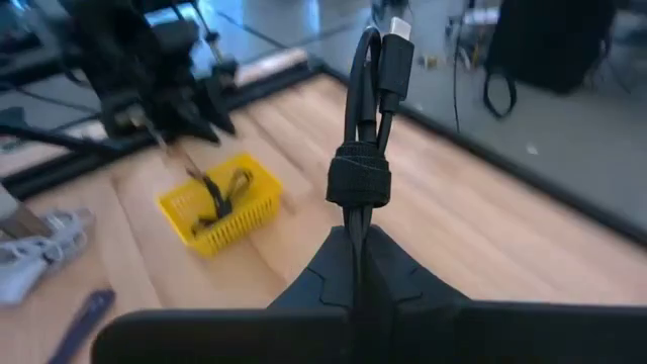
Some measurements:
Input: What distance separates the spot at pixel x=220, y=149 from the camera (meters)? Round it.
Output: I'd estimate 0.6 m.
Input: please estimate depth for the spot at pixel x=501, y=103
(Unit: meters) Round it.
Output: About 2.1 m.
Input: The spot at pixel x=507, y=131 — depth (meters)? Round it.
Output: Estimated at 1.9 m.
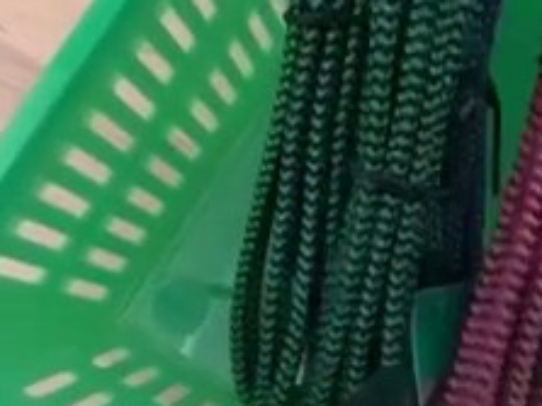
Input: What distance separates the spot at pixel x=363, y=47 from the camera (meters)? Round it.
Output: I'd estimate 0.1 m.
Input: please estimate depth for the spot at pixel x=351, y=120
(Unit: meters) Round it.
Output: About 0.1 m.
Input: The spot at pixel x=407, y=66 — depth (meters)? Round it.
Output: Estimated at 0.1 m.
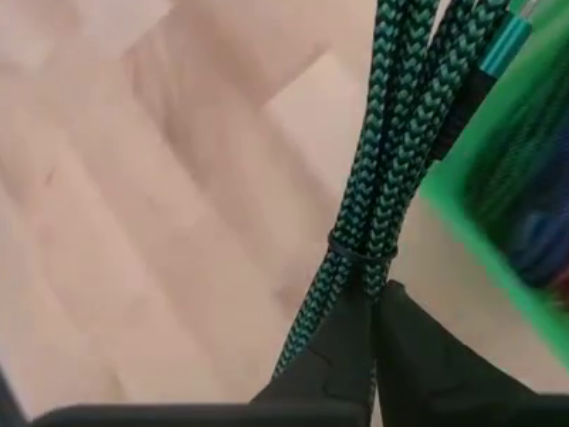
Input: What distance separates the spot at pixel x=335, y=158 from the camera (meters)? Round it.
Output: I'd estimate 0.2 m.
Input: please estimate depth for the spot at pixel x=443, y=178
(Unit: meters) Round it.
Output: About 0.2 m.
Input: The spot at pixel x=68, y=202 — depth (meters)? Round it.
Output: Estimated at 0.3 m.
